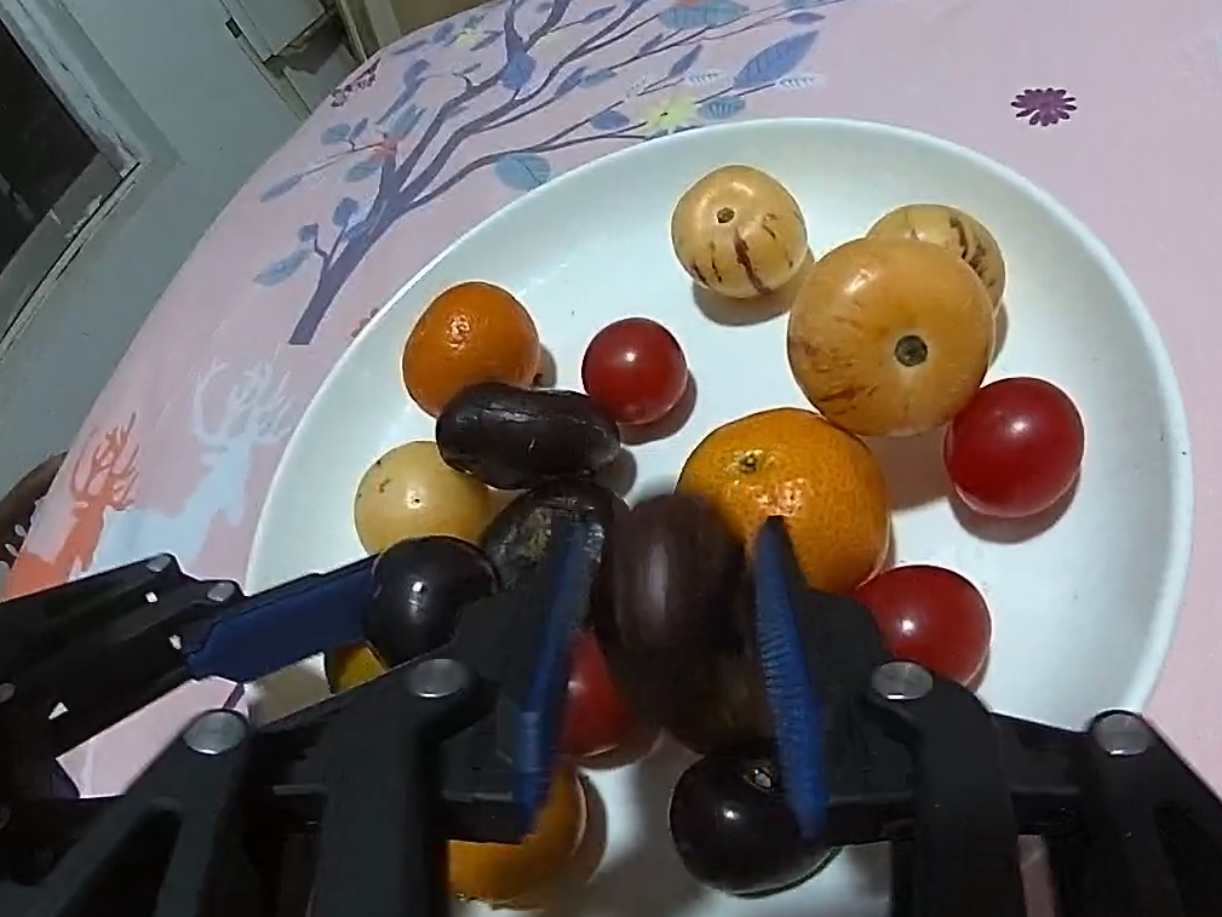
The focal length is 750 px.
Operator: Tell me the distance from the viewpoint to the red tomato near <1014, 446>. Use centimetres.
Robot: From the viewpoint of this photo, the red tomato near <1014, 446> is 14.2 cm away.
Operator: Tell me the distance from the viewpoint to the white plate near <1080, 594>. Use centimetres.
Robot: From the viewpoint of this photo, the white plate near <1080, 594> is 12.9 cm away.
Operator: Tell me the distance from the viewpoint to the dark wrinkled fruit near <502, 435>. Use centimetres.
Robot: From the viewpoint of this photo, the dark wrinkled fruit near <502, 435> is 18.2 cm away.
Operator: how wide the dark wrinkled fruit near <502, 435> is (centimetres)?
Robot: To fit around the dark wrinkled fruit near <502, 435>, the fingers should spread 2.5 cm.
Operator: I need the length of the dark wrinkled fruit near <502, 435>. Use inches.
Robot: At full length, the dark wrinkled fruit near <502, 435> measures close to 1.9 in.
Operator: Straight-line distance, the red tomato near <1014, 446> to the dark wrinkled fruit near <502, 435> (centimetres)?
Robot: Between the red tomato near <1014, 446> and the dark wrinkled fruit near <502, 435>, the distance is 12.0 cm.
